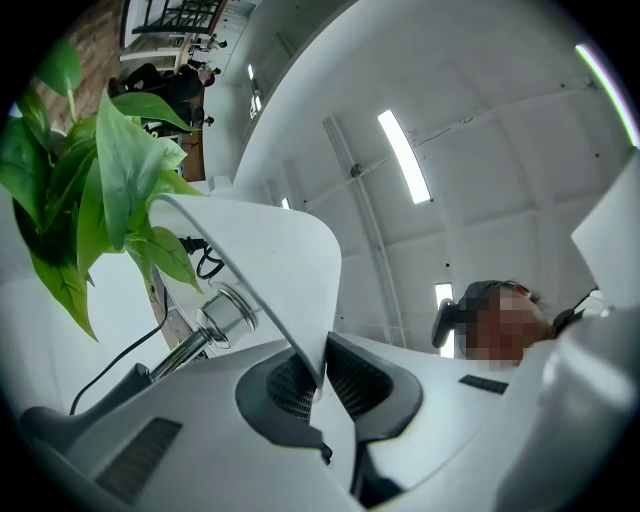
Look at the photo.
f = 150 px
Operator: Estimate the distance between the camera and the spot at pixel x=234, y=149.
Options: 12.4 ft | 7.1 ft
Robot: 12.4 ft
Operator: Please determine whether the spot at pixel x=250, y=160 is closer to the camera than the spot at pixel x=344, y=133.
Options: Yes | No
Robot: No
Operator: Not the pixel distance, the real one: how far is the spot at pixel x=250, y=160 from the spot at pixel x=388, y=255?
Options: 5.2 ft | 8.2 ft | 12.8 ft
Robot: 12.8 ft
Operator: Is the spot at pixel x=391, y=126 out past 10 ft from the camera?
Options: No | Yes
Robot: No
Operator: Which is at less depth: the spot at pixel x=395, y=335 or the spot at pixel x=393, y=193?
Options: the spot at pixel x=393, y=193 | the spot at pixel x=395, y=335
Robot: the spot at pixel x=393, y=193
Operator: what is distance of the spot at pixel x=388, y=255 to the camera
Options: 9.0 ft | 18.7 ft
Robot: 9.0 ft
